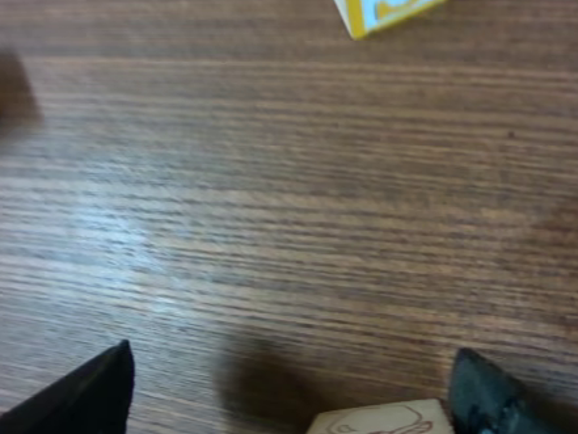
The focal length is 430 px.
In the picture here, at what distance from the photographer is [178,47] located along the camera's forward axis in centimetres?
14.0

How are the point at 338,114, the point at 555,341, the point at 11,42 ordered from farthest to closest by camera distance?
the point at 11,42 > the point at 338,114 > the point at 555,341

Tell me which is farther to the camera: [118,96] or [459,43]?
[118,96]

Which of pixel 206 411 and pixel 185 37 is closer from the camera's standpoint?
pixel 206 411

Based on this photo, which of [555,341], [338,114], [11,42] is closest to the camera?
[555,341]

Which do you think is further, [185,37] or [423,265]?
[185,37]

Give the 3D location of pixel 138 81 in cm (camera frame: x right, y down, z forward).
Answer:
(-5.0, -4.5, 14.1)

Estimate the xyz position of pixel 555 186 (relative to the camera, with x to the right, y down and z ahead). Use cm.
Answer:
(6.9, -0.8, 10.9)

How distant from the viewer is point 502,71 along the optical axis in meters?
0.116

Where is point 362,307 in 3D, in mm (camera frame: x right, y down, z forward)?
(20, 24, 114)

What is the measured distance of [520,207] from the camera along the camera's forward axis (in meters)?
0.110

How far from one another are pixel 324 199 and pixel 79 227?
0.080 meters

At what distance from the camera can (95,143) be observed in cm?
14.1

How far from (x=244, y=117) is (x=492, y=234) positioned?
7.8cm

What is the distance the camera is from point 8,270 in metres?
0.140

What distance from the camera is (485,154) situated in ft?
0.373

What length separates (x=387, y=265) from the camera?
114 millimetres

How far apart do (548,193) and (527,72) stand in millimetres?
34

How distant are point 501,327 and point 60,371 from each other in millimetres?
127

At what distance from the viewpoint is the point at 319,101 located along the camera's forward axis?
0.415 ft

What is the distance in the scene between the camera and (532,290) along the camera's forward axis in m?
0.106

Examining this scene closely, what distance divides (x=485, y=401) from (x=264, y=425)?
60 millimetres

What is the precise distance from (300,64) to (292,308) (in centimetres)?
7.3
